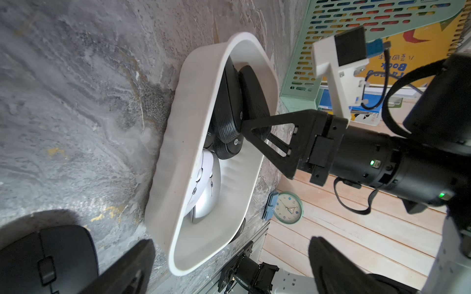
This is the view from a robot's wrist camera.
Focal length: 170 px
**If the picture loses rows of pixels from its bottom, does the white mouse located at (202, 181) outlast the black mouse located at (49, 262)?**
Yes.

**Which of the white mouse located at (202, 181) or the black mouse located at (49, 262) could the wrist camera touch with a longer straight move?**
The white mouse.

**To approach the black mouse located at (49, 262) from the side away from the white mouse located at (202, 181), do I come in from the left or right, in the camera view?**
Left.

**Is the white mouse located at (202, 181)'s pixel column index in the image lower than the black mouse located at (49, 262)'s?**
No.

**If the photo were flipped upside down, which of the white mouse located at (202, 181) or the black mouse located at (49, 262) would end up nearer the top edge?**
The black mouse.

**To make the black mouse located at (49, 262) as far from the camera as the white mouse located at (202, 181), which way would the black mouse located at (49, 262) need to move, toward the camera or away from the camera?**
Away from the camera.

